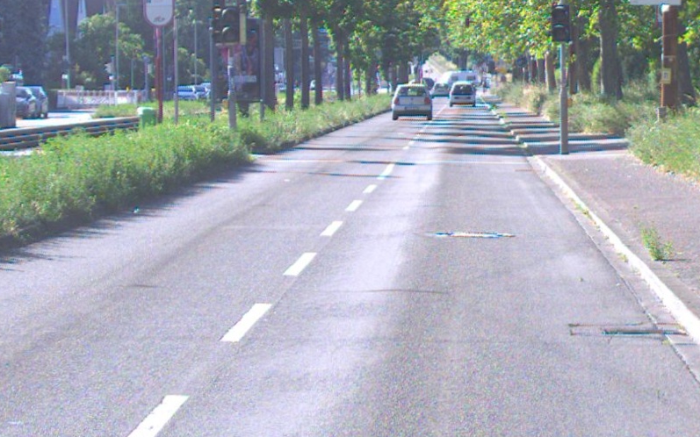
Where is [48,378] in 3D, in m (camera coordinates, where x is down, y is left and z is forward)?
(0.84, 1.59, 16.08)

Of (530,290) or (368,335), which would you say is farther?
(530,290)

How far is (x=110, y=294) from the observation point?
2210 cm

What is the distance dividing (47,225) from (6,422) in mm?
14917

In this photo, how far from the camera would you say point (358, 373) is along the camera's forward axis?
53.8 ft

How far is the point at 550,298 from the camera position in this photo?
21.8 meters

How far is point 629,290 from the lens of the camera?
22.9 metres

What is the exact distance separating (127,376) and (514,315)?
16.1ft

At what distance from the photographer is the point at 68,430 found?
13.7 meters

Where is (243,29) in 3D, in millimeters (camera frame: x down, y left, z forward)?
(-3807, 2153, 61066)

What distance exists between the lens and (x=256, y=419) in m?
14.3

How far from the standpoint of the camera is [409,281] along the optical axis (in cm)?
2362

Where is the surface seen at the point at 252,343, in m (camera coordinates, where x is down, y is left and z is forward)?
(0.75, 0.58, 18.11)

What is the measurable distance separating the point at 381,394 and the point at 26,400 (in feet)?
5.80

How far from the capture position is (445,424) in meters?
13.9

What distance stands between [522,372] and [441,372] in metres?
0.45

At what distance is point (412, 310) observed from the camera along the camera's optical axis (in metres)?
20.7

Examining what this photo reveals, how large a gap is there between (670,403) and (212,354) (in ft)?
11.3

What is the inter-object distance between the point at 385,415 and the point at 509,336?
4.71 metres
